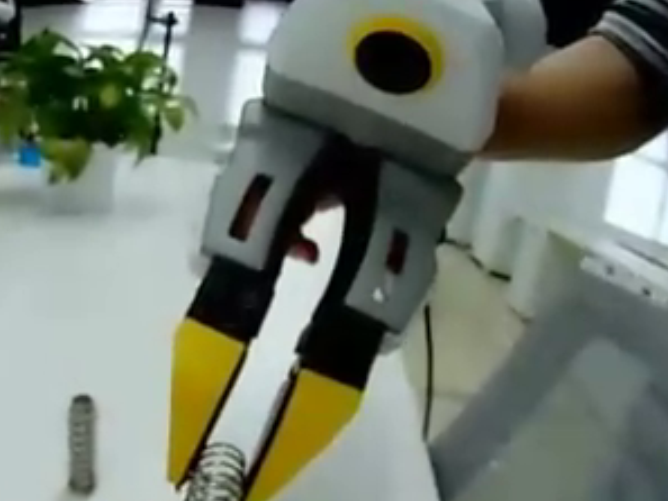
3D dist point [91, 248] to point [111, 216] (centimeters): 19.2
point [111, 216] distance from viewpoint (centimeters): 75.0
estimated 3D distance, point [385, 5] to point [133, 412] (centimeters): 27.4
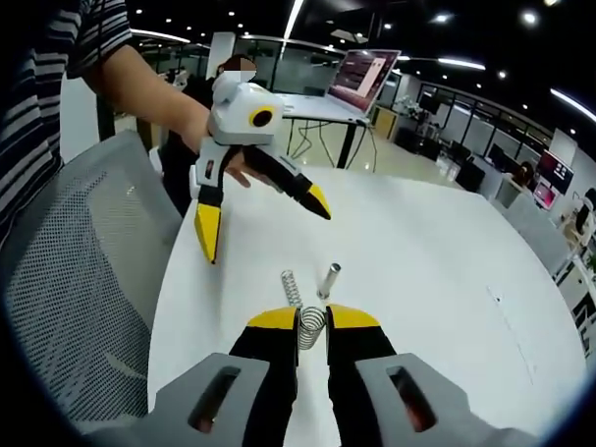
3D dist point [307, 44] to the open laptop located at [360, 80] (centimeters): 521.5
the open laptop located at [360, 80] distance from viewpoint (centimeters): 53.2
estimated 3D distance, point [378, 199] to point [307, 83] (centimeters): 516.6
